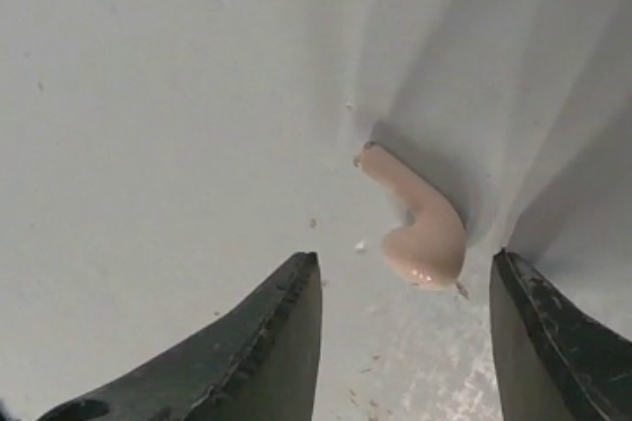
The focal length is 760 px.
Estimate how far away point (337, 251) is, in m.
0.172
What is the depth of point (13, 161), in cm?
22.3
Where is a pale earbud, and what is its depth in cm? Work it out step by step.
Location: (426, 243)
Opposite edges: (398, 161), (438, 289)
Apparent size = sqrt((438 - 398)^2 + (289 - 161)^2) = 134 px
Physical size ≈ 2.8 cm
Depth = focal length * physical size / apparent size = 760 * 2.8 / 134 = 15.9 cm
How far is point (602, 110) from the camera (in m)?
0.126
